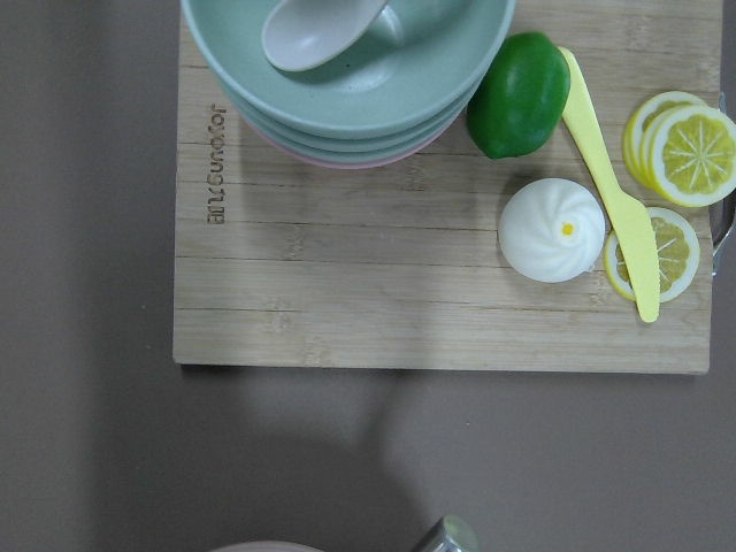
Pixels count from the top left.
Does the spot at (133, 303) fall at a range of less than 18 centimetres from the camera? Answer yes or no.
no
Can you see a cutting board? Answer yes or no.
yes
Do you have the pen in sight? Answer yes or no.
no
